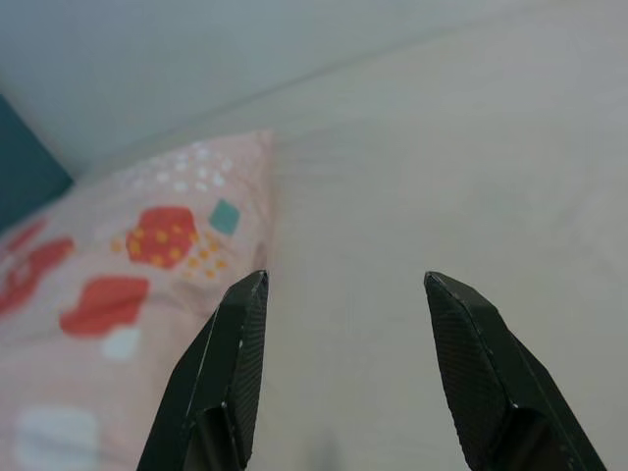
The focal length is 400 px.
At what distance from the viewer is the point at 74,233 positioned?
0.360 metres

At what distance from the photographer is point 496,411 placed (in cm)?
7.2

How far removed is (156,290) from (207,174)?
17.4 centimetres

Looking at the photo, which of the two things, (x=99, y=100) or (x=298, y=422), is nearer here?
(x=298, y=422)

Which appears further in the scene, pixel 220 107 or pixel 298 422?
pixel 220 107

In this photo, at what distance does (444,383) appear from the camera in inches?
3.93

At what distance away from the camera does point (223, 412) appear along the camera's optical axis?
0.067 metres

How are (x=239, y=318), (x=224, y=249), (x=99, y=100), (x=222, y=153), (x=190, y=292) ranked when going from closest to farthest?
1. (x=239, y=318)
2. (x=190, y=292)
3. (x=224, y=249)
4. (x=222, y=153)
5. (x=99, y=100)

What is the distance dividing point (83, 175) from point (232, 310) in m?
0.948

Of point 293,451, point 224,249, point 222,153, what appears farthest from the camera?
point 222,153

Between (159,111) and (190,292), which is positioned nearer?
(190,292)

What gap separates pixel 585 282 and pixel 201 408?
29.6 cm

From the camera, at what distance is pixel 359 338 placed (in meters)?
0.303

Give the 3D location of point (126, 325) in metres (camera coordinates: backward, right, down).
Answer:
(-0.270, -0.133, 0.065)

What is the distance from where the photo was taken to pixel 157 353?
10.50 inches

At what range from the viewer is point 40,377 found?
0.234 metres

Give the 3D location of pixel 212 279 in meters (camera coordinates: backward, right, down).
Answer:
(-0.338, -0.092, 0.041)

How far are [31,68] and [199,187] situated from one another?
2.128ft

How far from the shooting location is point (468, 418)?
83 millimetres

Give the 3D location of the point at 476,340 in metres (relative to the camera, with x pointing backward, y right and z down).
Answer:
(-0.079, 0.031, 0.022)

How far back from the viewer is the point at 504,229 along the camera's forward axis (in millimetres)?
339

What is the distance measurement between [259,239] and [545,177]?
11.24 inches

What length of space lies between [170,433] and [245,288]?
39mm
